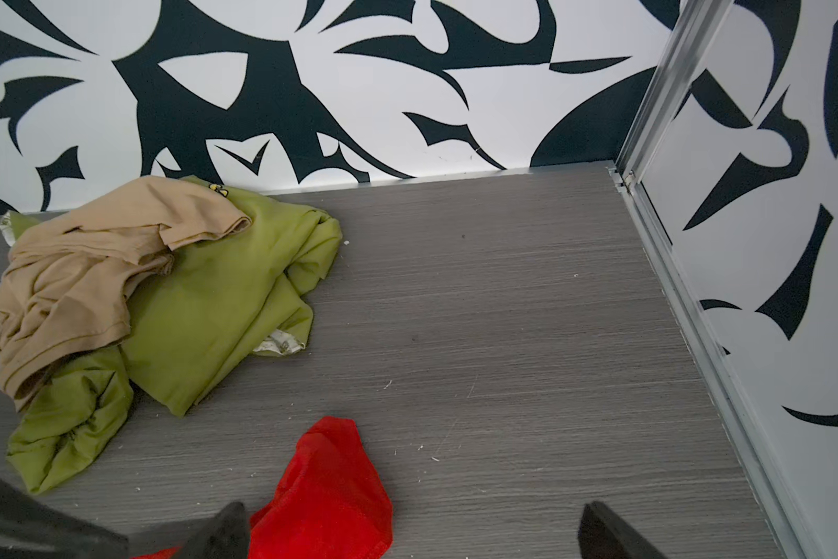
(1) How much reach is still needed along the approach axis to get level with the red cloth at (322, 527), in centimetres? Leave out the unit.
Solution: 10.9
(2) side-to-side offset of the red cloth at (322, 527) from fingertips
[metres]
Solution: left 0.069
